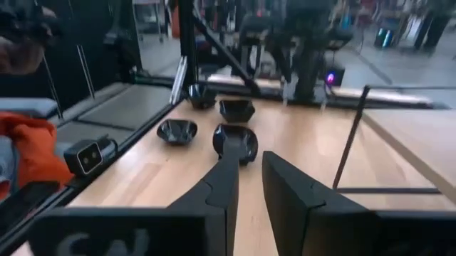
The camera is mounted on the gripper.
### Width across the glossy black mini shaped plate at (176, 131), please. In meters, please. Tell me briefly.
The width of the glossy black mini shaped plate at (176, 131) is 0.081 meters.

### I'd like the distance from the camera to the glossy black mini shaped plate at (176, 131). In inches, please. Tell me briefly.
The camera is separated from the glossy black mini shaped plate at (176, 131) by 19.4 inches.

